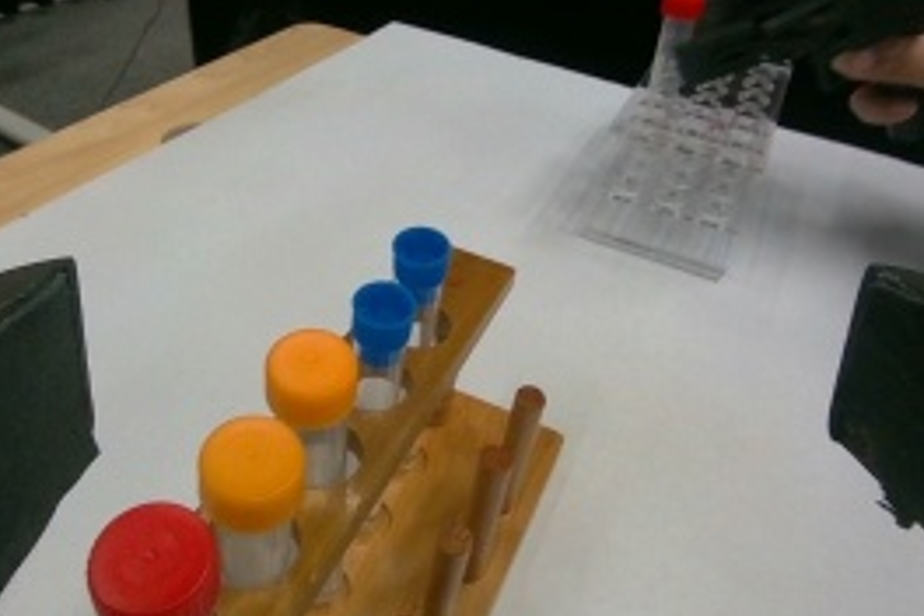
In a 1x2 grid whose cells are indexed by increasing x, which cell contains the red cap at [155, 554], column 0 or column 1? -> column 0
If this photo were printed as a transparency, would the orange-capped tube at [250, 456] appear on the right or left when viewed face-up? -> left
Of two statements, 'the orange-capped tube is left of the centre' and 'the orange-capped tube is right of the centre', which is false, the second or the first? -> the second
